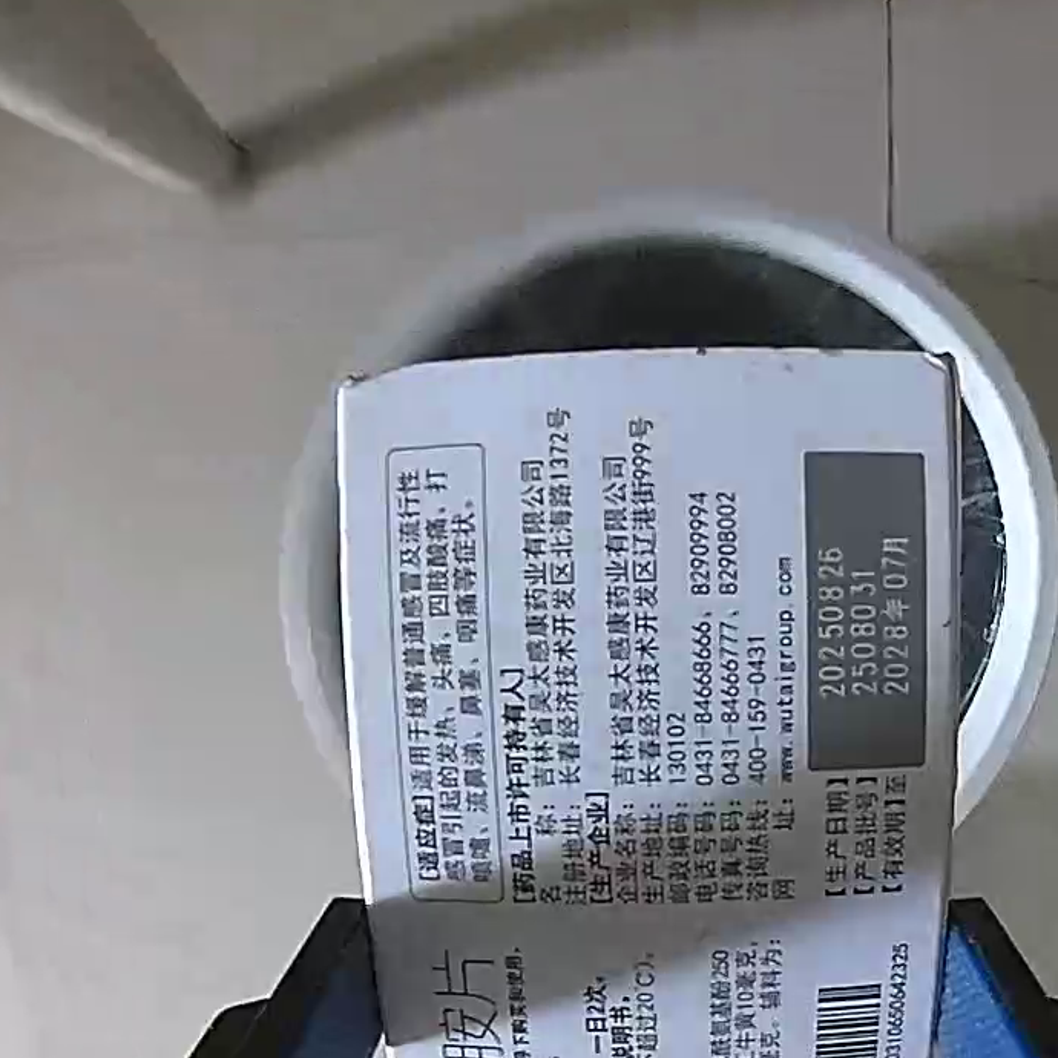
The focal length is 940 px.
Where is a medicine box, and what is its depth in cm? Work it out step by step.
Pixel: (647, 785)
Edges: (357, 861), (949, 851)
Size in the image = sqrt((949 - 357)^2 + (861 - 851)^2) = 592 px
Physical size: about 6.4 cm
Depth = focal length * physical size / size in the image = 940 * 6.4 / 592 = 10.2 cm
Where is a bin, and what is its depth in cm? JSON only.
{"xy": [1015, 540], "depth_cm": 29.1}
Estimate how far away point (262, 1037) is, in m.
0.077
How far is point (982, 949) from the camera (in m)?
0.092
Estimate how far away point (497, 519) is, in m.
0.091
